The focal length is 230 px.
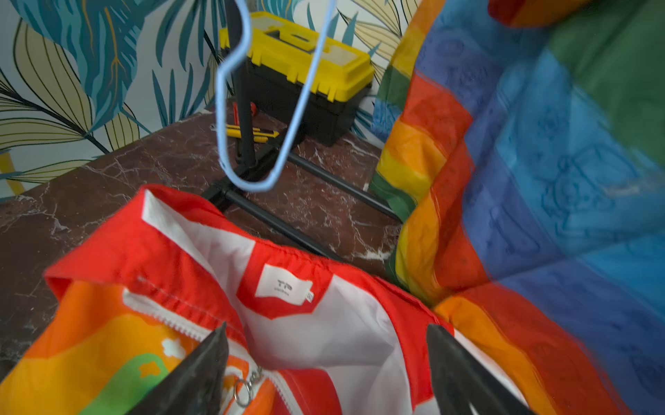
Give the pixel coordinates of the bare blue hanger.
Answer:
(301, 104)

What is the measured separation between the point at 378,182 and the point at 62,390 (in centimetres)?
43.7

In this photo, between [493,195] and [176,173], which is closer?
[493,195]

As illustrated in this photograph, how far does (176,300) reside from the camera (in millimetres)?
133

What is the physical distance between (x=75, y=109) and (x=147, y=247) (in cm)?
54.4

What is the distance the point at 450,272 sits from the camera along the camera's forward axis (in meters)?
0.227

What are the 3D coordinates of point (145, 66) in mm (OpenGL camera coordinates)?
(-400, 283, -514)

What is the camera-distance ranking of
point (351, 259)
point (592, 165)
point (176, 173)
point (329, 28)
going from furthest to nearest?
point (329, 28) > point (176, 173) > point (351, 259) > point (592, 165)

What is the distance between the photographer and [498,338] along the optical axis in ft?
0.657

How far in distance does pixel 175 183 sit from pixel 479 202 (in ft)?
1.638

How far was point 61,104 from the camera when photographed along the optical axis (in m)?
0.427

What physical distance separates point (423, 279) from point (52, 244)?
528 mm

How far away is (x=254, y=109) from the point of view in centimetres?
62.6

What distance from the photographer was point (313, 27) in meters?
0.607

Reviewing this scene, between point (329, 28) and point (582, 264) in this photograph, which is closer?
point (582, 264)

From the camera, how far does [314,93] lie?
0.509 metres

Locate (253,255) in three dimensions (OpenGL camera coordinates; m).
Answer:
(-0.064, -0.042, -0.203)

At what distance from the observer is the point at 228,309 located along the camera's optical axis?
0.161 m
